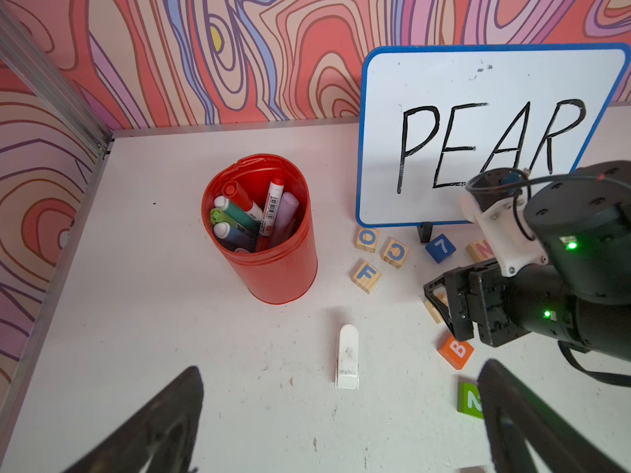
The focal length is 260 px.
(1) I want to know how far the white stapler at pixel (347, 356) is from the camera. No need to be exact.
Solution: 30 centimetres
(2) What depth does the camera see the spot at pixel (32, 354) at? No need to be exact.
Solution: 37 centimetres
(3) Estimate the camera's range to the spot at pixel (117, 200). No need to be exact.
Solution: 44 centimetres
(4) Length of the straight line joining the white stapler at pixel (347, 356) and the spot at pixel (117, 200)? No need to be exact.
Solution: 42 centimetres
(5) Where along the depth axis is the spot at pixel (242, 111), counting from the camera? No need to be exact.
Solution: 52 centimetres
